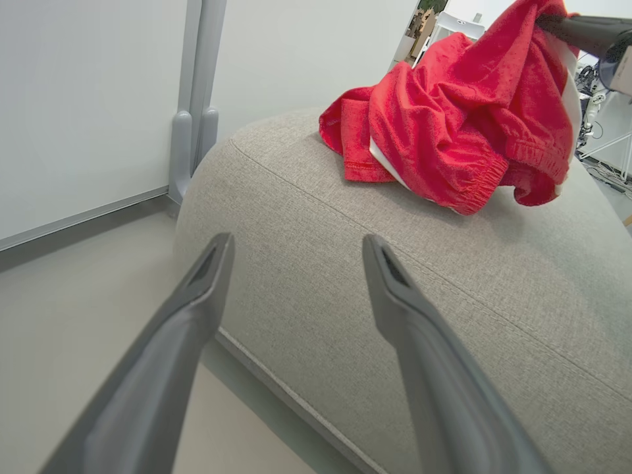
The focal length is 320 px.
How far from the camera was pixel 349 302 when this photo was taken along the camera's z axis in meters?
0.283

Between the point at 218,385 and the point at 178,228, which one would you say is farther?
the point at 218,385

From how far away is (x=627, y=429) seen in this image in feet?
0.769

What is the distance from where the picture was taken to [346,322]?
288 millimetres

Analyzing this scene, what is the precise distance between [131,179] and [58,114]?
176 mm

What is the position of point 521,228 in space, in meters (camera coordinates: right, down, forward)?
(0.197, -0.008, 0.320)

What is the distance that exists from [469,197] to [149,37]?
19.04 inches

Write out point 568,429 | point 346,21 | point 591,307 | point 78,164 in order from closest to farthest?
1. point 568,429
2. point 591,307
3. point 78,164
4. point 346,21

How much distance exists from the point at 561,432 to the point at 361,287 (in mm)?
177

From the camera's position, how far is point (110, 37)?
1.287 feet

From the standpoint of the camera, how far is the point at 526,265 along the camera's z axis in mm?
285

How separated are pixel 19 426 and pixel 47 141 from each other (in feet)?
1.171

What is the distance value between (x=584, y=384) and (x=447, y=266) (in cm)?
12.4

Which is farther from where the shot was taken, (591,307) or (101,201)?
(101,201)

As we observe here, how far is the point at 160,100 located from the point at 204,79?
0.100 meters

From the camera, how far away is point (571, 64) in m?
0.275

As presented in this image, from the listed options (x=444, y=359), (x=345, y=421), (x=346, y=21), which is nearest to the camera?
(x=444, y=359)

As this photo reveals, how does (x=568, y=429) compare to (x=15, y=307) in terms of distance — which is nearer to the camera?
(x=568, y=429)

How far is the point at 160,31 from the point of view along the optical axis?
44.8cm

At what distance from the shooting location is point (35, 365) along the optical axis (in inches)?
14.92

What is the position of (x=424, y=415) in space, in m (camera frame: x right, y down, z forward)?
(0.021, 0.035, 0.065)

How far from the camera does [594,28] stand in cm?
24.8

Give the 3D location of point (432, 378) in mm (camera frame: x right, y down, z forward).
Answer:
(23, 27, 64)
